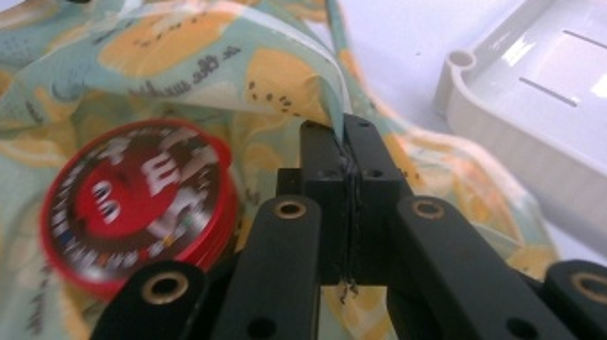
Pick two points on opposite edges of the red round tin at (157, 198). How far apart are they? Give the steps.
Real size ≈ 6.2 cm
Edges: (41, 237), (229, 175)
Size in the image = √((229 − 41)² + (237 − 175)²) = 198 px
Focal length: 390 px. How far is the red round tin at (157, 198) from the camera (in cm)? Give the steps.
Distance from the camera = focal length × real size / size in the image = 390 × 6.2 / 198 = 12.2 cm
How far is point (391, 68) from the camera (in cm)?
26.5
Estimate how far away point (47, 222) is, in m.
0.12
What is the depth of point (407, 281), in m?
0.07
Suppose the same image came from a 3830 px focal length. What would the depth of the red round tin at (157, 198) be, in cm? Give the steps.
Distance from the camera = focal length × real size / size in the image = 3830 × 6.2 / 198 = 119.9 cm
